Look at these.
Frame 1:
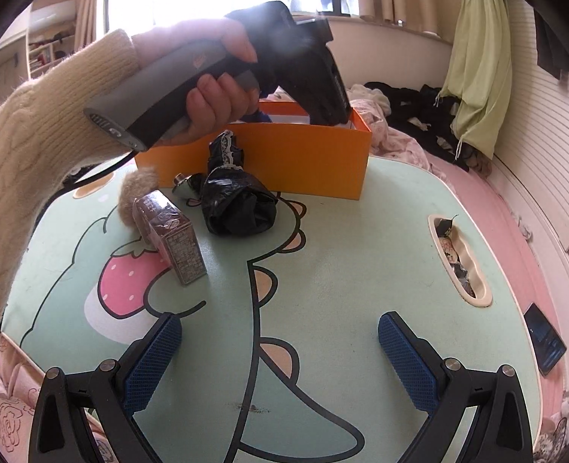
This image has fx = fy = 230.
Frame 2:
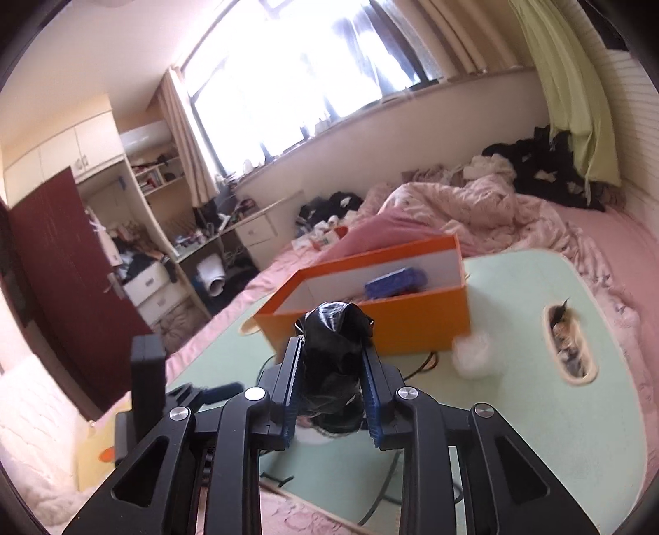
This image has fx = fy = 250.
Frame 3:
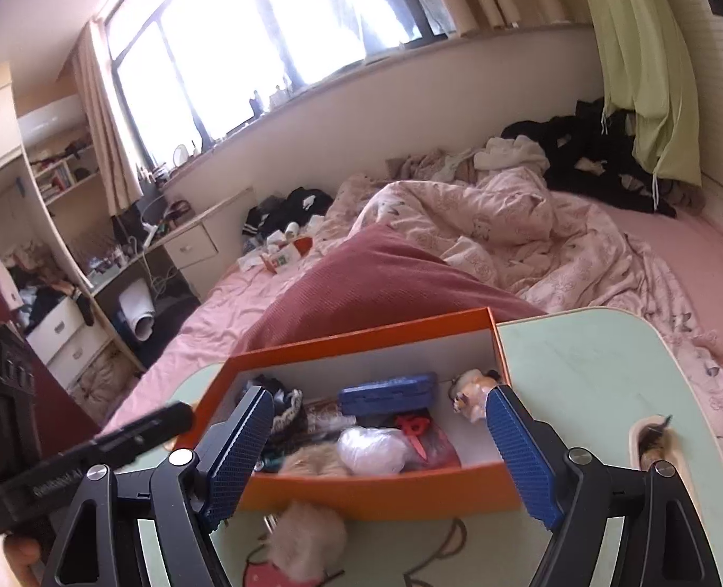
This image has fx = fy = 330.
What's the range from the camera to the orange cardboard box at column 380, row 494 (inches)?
5.7

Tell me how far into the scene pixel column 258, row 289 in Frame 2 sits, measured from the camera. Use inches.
48.3

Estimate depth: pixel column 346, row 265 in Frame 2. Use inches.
14.2

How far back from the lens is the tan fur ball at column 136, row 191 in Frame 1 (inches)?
6.3

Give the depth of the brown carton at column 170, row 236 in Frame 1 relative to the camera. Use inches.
4.2

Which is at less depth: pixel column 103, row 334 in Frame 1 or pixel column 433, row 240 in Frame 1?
pixel column 103, row 334 in Frame 1

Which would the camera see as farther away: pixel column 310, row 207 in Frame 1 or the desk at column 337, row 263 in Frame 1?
pixel column 310, row 207 in Frame 1

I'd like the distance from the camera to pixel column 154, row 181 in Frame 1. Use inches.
6.7

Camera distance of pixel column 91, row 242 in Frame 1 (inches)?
6.5

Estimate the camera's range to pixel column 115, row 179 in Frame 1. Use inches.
10.8

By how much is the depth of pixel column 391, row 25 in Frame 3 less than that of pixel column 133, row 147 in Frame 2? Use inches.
24.5

